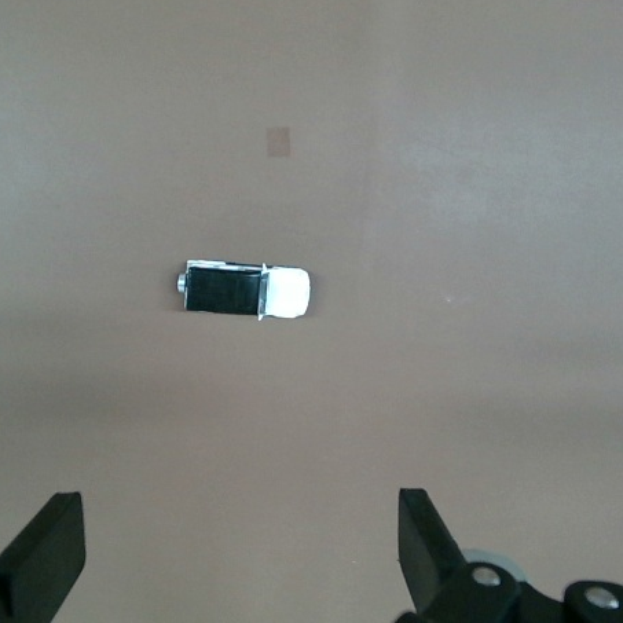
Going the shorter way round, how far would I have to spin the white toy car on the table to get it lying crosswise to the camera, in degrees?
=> 5°
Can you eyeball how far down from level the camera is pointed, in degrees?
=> 80°
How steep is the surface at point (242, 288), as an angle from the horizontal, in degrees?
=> 5°
